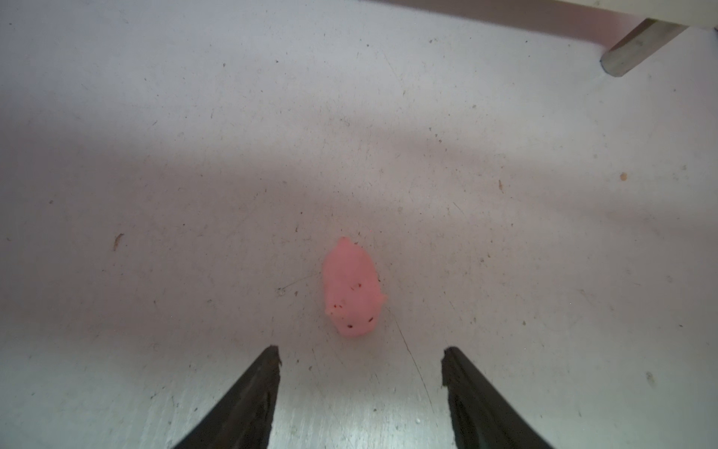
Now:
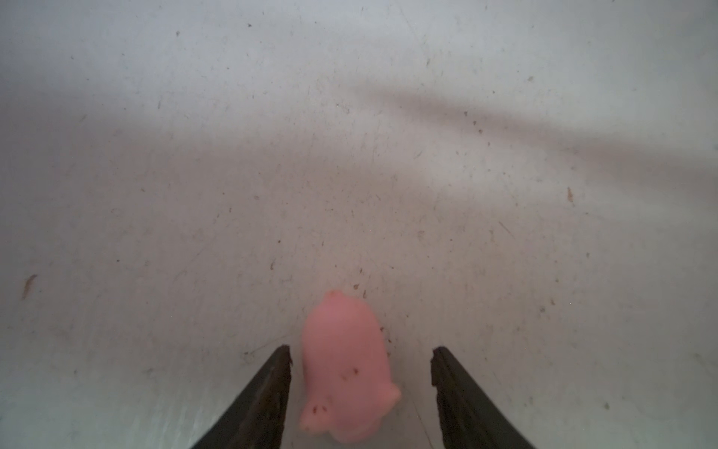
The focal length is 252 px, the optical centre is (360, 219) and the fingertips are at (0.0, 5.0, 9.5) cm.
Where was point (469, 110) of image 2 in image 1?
[432, 127]
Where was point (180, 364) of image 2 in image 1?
[232, 296]
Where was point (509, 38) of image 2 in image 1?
[460, 78]
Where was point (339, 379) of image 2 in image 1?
[349, 289]
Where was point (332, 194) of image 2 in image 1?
[338, 181]
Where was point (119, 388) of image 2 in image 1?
[187, 313]
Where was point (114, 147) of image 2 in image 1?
[179, 144]
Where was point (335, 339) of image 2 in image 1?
[346, 266]
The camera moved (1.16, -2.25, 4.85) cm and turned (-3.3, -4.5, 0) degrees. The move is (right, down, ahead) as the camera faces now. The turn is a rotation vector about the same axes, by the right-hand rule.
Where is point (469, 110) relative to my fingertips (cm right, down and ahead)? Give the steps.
Same point in image 1: (432, 127)
Lens distortion: small
With the camera's turn undone = (432, 127) rotated by (3.3, 4.5, 0) degrees = (456, 107)
Parallax in x = 456 - 469 = -13 px
Pixels from centre = 456 - 360 = 96 px
Depth = (focal length * move right - pixels from centre * move ahead) / parallax = (252 * 1.16 - 96 * 4.85) / (-13) = (292.32 - 465.6) / (-13) = -173.28 / (-13) = 13.3 cm
Right of the camera ~ 5.8 cm
Down from the camera ~ -5.4 cm
Offset = (right, down, depth) - fingertips = (5.8, -5.4, 13.3) - (0.0, 5.0, 9.5) = (5.8, -10.4, 3.8) cm
Would the fingertips close on that exact spot? no
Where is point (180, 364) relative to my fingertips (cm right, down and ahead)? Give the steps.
Same point in image 1: (232, 296)
Lens distortion: small
With the camera's turn undone = (232, 296) rotated by (3.3, 4.5, 0) degrees = (258, 278)
Parallax in y = 278 - 364 = -86 px
Pixels from centre = 278 - 219 = 59 px
Depth = (focal length * move down - pixels from centre * move ahead) / parallax = (252 * (-2.25) - 59 * 4.85) / (-86) = (-567 - 286.15) / (-86) = -853.15 / (-86) = 9.9 cm
Right of the camera ~ -7.1 cm
Down from the camera ~ 5.4 cm
Offset = (right, down, depth) - fingertips = (-7.1, 5.4, 9.9) - (0.0, 5.0, 9.5) = (-7.1, 0.4, 0.4) cm
Would the fingertips close on that exact spot? no
